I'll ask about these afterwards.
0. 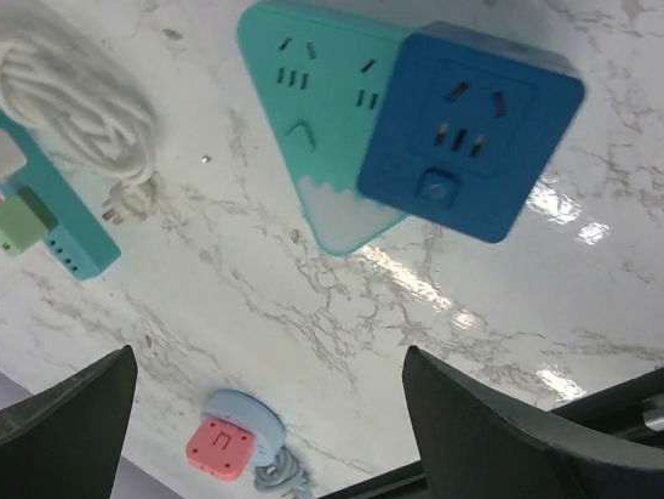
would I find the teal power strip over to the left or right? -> left
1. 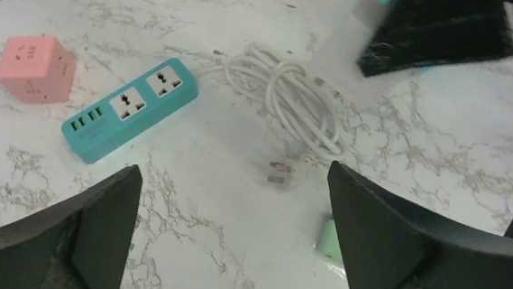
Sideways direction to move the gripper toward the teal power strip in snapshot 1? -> left
